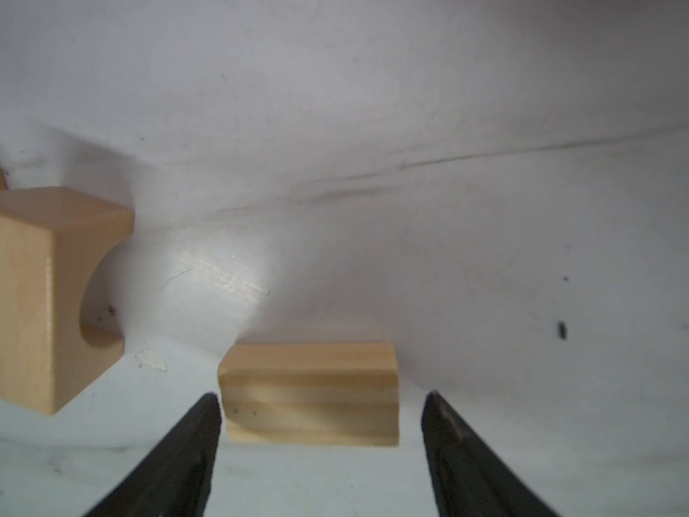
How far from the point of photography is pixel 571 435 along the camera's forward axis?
0.372ft

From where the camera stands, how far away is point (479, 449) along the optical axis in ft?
0.241

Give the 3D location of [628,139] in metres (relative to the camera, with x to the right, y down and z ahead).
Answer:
(0.077, -0.031, 0.085)

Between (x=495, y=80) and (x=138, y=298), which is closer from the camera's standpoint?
(x=495, y=80)

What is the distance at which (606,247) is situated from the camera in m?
0.094

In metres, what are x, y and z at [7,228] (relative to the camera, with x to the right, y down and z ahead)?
(-0.087, -0.007, 0.067)

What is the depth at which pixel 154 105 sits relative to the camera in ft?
0.277

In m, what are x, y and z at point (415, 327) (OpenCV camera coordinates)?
(0.024, 0.022, 0.104)

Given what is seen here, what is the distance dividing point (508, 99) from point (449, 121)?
0.016m

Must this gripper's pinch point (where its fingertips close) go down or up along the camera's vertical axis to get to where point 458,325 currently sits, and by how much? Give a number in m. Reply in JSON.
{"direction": "up", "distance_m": 0.025}

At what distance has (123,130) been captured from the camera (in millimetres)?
87

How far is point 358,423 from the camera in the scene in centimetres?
9.9

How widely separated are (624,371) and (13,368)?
19.2 cm

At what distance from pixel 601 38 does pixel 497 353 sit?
0.089 meters

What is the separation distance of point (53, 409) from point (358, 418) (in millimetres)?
96

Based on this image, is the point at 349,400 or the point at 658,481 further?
the point at 658,481

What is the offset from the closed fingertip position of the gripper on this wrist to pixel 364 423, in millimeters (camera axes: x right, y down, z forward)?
(16, 5, 2)

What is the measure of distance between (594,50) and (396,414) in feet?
0.362

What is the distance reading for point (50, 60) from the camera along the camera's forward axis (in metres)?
0.081

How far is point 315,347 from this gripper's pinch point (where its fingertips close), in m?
0.018

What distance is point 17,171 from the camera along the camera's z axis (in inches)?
3.60

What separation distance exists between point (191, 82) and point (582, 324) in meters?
0.142

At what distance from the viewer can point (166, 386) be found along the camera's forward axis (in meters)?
0.115

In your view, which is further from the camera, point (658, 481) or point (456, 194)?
point (658, 481)

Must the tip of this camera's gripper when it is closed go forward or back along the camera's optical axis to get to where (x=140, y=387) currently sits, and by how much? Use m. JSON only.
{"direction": "forward", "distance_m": 0.020}
